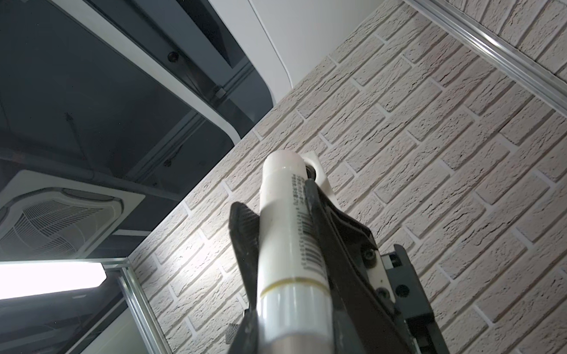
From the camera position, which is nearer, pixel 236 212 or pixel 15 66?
pixel 236 212

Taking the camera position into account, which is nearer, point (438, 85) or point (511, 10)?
point (511, 10)

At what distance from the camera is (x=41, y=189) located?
5.619 ft

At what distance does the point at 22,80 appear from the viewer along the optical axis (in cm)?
168.6

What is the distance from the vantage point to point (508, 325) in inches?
21.00

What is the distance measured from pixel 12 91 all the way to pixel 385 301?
226.8 cm

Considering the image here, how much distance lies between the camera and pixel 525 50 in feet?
1.919

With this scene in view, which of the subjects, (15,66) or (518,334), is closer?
(518,334)

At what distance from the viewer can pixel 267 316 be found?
85 mm

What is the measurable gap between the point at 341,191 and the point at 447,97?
0.327 metres

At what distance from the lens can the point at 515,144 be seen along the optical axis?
0.592m

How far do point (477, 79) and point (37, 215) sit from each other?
7.421 feet

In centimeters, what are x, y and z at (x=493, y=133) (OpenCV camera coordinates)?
(46.5, -9.0, 61.0)

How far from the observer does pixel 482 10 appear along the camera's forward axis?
607 mm

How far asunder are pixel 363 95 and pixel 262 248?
0.684m

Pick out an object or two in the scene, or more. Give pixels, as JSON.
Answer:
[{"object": "glue stick", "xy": [289, 226]}]

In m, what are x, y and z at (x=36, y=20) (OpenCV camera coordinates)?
(-1.269, -0.757, 1.542)

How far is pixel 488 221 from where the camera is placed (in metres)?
0.578
